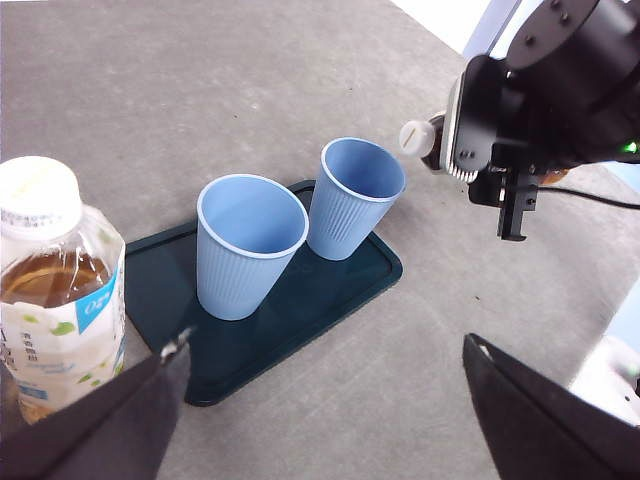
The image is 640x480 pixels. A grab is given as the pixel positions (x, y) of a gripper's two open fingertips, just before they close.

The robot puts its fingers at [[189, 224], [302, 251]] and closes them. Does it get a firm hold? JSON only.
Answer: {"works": true}

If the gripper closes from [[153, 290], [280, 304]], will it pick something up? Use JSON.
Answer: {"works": false, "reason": "slips"}

